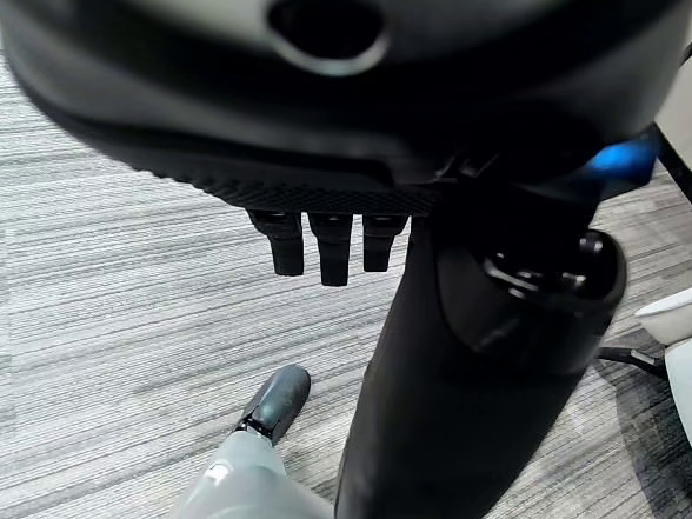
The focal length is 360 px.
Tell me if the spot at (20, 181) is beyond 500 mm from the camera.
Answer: yes
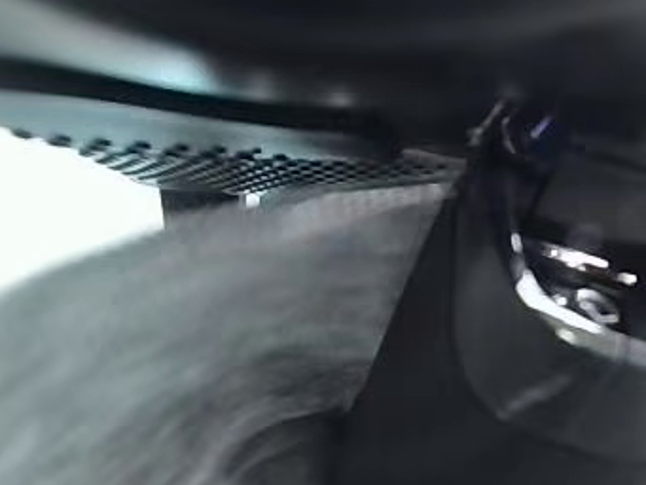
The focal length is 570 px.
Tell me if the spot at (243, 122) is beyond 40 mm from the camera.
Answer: yes
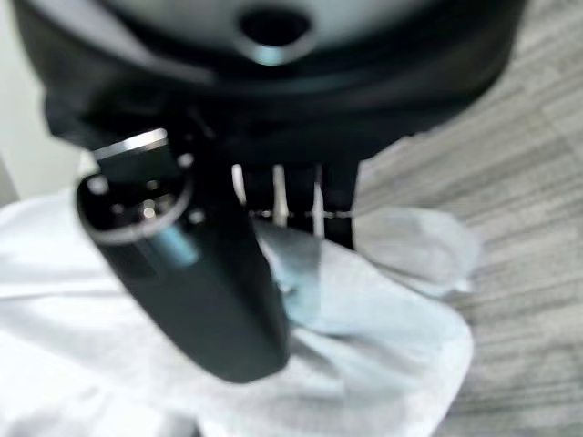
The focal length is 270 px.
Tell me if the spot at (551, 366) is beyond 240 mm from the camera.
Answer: yes
